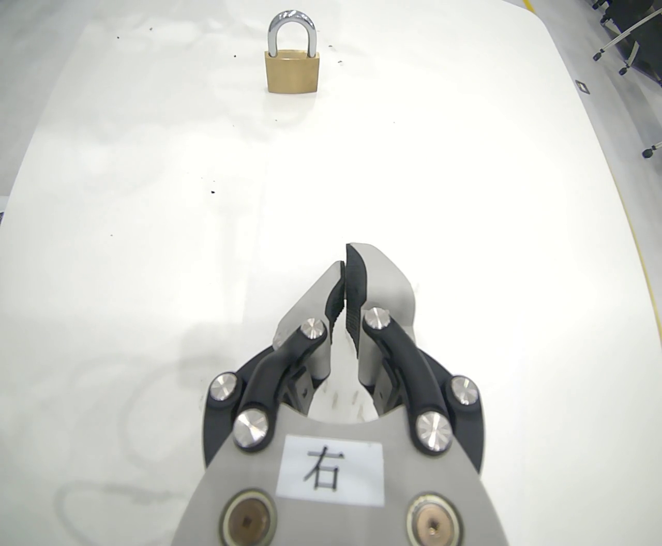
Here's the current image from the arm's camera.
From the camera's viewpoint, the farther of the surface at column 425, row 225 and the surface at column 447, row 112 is the surface at column 447, row 112.
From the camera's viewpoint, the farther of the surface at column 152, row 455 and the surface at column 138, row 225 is the surface at column 138, row 225.
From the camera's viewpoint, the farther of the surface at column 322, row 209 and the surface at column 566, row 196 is the surface at column 566, row 196.
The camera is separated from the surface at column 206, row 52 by 8.9 inches.
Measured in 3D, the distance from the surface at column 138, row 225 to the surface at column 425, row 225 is 8.6 inches.
